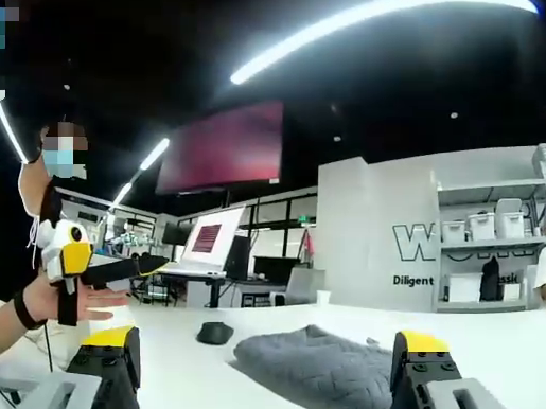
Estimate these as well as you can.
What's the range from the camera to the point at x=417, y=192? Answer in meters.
2.46
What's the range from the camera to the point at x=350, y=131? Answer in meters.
2.67
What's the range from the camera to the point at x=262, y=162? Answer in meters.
0.72
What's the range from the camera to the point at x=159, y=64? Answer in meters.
1.83
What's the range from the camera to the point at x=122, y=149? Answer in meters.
3.36
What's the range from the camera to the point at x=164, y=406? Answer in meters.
0.13
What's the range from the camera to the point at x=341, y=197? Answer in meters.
3.03
